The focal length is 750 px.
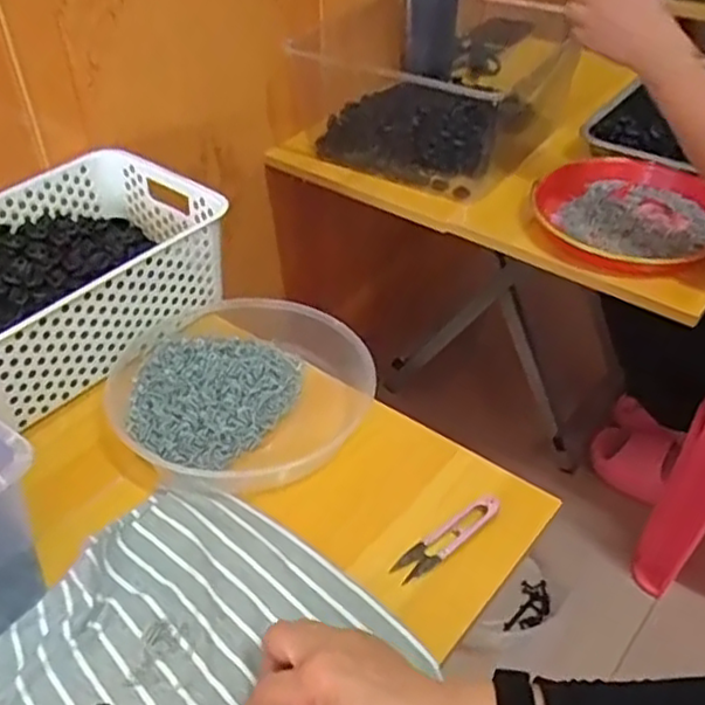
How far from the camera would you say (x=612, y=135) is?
107.3cm

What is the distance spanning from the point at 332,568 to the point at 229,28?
694mm

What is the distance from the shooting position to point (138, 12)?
2.702 feet

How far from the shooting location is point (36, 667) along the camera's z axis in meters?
0.484

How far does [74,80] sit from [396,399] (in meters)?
0.829

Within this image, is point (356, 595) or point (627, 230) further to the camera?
point (627, 230)

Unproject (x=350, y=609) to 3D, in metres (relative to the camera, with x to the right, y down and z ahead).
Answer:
(-0.002, 0.184, 0.525)

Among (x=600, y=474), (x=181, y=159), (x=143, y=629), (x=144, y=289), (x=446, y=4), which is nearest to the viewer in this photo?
(x=143, y=629)

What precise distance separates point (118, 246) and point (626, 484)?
915 millimetres

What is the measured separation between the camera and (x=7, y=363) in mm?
608

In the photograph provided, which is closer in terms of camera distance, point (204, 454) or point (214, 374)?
point (204, 454)

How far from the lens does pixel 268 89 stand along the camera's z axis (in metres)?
1.031

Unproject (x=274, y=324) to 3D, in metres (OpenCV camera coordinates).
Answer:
(-0.078, -0.027, 0.747)

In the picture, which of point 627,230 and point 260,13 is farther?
point 260,13

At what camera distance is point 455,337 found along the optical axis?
4.221 ft

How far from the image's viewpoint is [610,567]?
1.133m

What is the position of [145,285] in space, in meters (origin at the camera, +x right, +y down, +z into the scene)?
(-0.192, -0.061, 0.696)

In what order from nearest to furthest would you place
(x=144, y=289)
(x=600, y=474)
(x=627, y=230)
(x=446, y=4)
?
(x=144, y=289)
(x=627, y=230)
(x=446, y=4)
(x=600, y=474)

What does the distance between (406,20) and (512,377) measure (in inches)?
22.77

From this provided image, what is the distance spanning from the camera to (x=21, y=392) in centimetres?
63.3

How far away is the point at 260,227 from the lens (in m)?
1.201

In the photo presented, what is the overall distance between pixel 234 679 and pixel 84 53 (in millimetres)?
648

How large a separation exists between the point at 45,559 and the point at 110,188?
43.4cm
